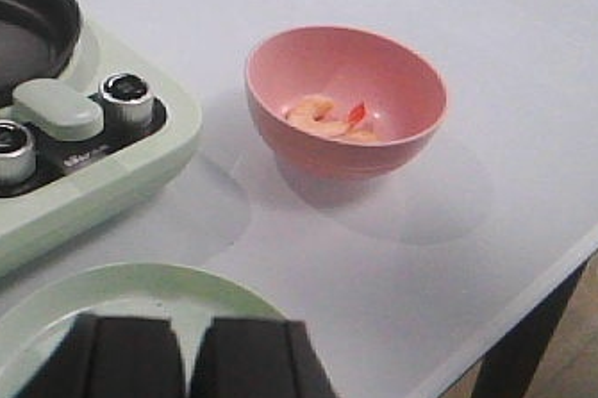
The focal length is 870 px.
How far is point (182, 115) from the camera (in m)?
0.532
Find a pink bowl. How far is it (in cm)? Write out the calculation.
Location: (347, 65)
Opposite edges: (249, 102), (445, 102)
Size in pixels = 445 - 249 = 196 px
Physical size ≈ 13.3 cm
Distance = focal length * physical size / size in pixels = 870 * 13.3 / 196 = 59.0 cm
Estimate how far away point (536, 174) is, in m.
0.616
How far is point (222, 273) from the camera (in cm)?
52.0
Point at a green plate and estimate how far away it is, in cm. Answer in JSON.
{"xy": [188, 297], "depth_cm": 49.0}
